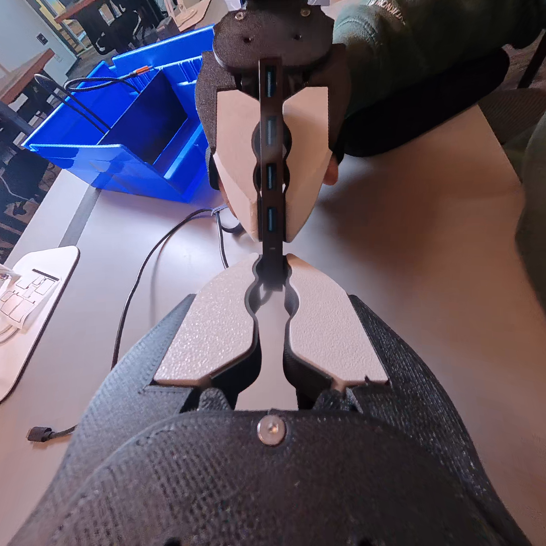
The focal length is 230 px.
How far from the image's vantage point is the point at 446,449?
0.166 ft

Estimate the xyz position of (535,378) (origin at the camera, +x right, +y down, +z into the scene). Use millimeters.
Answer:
(159, 64, 138)

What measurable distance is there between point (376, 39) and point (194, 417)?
10.85 inches

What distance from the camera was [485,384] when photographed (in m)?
0.145

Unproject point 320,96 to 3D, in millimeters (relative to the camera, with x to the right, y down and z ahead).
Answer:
(28, -102, 133)

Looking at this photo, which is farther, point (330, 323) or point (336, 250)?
point (336, 250)

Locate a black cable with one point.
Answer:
(130, 298)

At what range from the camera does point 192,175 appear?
303 millimetres

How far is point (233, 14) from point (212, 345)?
198 mm

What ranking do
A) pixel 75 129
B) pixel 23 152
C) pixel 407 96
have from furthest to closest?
pixel 23 152 → pixel 75 129 → pixel 407 96

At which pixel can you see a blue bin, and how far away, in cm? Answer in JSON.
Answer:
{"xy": [97, 156], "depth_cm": 27.9}

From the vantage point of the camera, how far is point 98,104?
0.417 m

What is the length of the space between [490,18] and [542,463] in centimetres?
32.7

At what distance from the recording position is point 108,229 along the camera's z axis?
0.366m

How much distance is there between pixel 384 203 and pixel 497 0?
0.175m

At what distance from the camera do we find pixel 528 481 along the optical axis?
0.403 feet

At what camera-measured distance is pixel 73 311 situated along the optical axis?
30.8 centimetres

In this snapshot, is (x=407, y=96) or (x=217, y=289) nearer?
(x=217, y=289)

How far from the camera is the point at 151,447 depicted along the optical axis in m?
0.047

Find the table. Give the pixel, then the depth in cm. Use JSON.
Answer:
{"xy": [398, 265], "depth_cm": 19.3}

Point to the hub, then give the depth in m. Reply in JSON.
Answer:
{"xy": [271, 165], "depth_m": 0.110}
